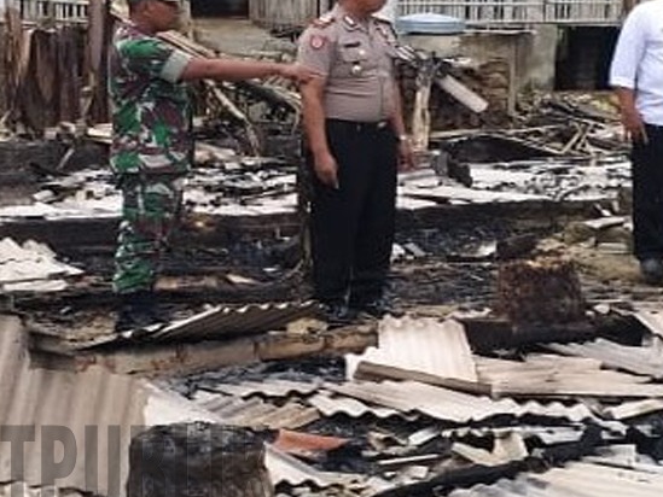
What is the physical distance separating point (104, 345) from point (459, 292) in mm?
2624

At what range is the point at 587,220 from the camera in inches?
390

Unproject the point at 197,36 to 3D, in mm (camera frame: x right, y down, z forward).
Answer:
(-1419, -2246, 17530)

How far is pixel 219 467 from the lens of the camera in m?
4.18

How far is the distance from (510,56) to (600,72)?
657 cm

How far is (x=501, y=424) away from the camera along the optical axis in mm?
5836

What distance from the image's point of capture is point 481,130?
15433mm

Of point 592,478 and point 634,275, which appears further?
point 634,275

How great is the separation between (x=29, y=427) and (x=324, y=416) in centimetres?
111

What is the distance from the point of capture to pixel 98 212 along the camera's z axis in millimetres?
10547

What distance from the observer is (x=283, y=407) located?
5.98 metres

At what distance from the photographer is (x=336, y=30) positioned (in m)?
7.02

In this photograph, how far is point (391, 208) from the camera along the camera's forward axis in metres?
7.42

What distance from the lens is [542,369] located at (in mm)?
6464

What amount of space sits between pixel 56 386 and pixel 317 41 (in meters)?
2.19

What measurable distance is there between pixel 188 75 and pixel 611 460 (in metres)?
2.91

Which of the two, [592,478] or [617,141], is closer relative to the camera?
[592,478]

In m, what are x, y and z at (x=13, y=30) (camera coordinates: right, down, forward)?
(-2.72, -1.87, 14.22)

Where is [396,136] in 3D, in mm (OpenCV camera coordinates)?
(293, -498, 7346)

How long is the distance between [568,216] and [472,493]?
619 centimetres

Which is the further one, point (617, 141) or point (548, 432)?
point (617, 141)

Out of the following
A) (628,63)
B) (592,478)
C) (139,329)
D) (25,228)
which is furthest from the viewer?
(25,228)

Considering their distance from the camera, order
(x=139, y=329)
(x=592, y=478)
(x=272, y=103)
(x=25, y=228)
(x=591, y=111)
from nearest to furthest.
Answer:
(x=592, y=478) → (x=139, y=329) → (x=25, y=228) → (x=272, y=103) → (x=591, y=111)
